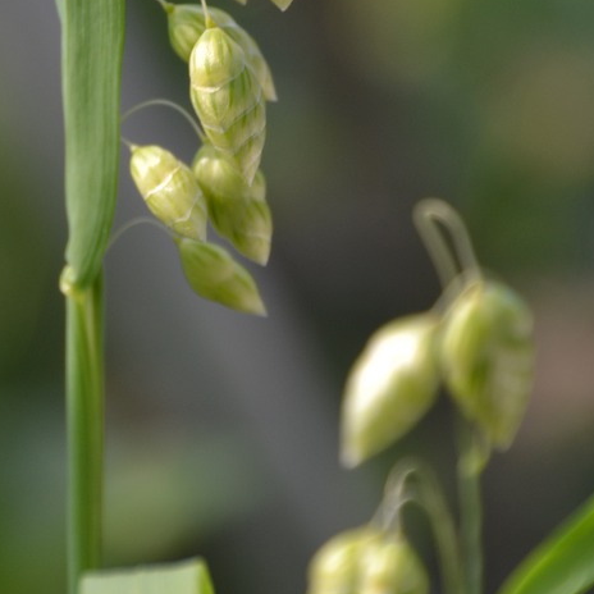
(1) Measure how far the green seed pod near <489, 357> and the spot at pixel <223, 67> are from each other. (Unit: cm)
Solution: about 4.4 centimeters
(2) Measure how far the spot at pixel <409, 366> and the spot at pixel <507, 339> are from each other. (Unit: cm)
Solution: about 1.5 centimeters
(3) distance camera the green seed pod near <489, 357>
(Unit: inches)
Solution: about 8.1 inches
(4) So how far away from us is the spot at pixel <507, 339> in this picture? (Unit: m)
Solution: about 0.206 meters
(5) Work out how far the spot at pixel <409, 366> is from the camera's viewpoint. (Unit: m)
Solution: about 0.218 meters
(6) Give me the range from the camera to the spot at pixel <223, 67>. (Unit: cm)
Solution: about 17.8 centimeters
